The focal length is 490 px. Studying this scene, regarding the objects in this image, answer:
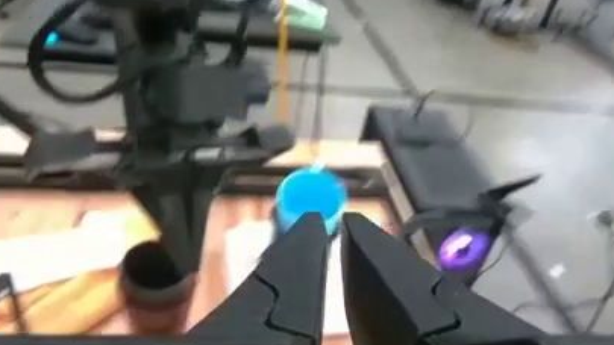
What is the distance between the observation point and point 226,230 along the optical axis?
79.8 cm

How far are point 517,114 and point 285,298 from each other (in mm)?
3675

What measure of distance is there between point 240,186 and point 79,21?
0.68 metres

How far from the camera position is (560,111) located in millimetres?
3529

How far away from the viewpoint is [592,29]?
519.4cm

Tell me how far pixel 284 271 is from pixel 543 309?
219.1cm

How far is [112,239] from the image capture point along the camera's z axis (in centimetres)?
69.5

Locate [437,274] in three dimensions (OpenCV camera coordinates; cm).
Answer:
(2.0, 1.6, 7.6)

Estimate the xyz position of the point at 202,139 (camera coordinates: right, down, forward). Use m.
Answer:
(-0.072, -0.022, 0.333)

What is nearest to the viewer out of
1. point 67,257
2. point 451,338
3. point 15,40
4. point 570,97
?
point 451,338

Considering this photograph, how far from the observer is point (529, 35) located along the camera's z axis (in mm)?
4843

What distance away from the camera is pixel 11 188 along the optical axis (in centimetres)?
78.8

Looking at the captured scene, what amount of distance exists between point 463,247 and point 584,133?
98.92 inches

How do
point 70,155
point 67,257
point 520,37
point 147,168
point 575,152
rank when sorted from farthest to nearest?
point 520,37, point 575,152, point 67,257, point 147,168, point 70,155

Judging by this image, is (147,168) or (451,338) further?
(147,168)

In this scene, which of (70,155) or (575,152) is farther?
(575,152)

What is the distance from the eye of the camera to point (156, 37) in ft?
1.03

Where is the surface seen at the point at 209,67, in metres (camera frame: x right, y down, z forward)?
(-0.060, -0.065, 0.300)

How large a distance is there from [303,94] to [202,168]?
7.962 feet

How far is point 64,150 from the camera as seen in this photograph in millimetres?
277

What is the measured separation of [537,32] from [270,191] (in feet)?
16.13

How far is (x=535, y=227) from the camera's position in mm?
2419
